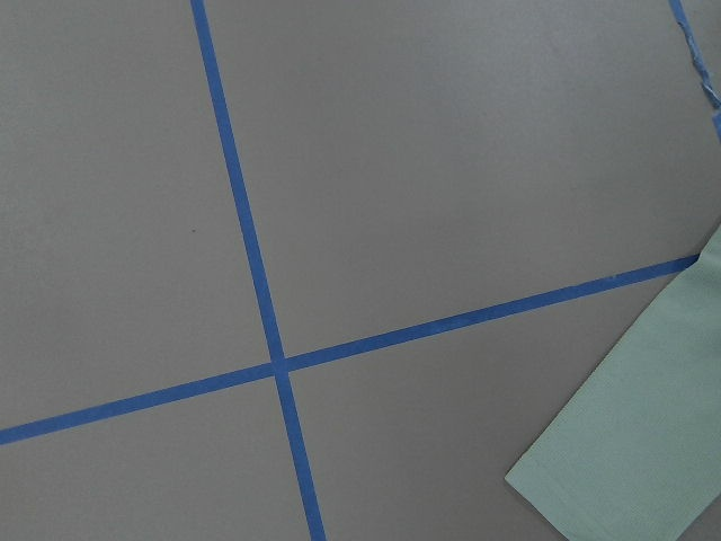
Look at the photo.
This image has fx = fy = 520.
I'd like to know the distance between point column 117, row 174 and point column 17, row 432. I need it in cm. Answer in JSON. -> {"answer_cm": 19.4}
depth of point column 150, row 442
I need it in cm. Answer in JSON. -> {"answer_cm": 36.4}
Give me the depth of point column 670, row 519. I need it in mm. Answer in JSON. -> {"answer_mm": 382}
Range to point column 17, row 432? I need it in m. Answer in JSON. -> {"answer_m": 0.357}
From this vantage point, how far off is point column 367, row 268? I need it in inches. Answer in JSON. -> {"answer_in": 15.5}
